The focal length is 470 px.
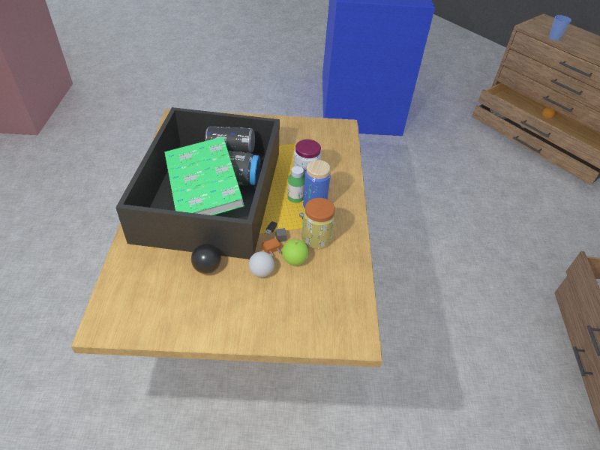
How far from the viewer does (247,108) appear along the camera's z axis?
8.615ft

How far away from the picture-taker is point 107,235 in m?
1.938

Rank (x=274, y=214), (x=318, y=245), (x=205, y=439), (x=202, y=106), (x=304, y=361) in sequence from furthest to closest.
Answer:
(x=202, y=106)
(x=205, y=439)
(x=274, y=214)
(x=318, y=245)
(x=304, y=361)

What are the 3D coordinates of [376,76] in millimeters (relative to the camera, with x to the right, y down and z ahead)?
(368, -712, 2267)

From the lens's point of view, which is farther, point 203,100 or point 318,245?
point 203,100

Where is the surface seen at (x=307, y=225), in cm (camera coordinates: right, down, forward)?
(1.6, 0.1, 108.8)

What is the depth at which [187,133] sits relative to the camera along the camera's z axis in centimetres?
134.8

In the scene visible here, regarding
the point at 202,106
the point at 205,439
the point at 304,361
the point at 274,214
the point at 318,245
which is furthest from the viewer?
the point at 202,106

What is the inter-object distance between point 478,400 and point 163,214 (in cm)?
116.8

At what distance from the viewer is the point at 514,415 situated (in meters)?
1.505

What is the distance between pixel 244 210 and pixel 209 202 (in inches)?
5.37

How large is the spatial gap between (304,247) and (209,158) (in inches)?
13.21

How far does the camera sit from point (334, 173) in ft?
4.365

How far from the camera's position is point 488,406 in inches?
59.82

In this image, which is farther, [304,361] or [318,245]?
[318,245]

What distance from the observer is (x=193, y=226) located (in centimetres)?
104.1

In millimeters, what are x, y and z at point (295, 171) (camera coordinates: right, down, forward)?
(-12, -134, 1183)

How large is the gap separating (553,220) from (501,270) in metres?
0.445

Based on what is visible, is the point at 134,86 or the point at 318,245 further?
the point at 134,86

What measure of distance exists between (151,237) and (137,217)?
0.064m

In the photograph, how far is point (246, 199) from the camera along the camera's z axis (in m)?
1.234

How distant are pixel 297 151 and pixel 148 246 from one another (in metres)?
0.429

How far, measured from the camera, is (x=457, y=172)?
91.85 inches
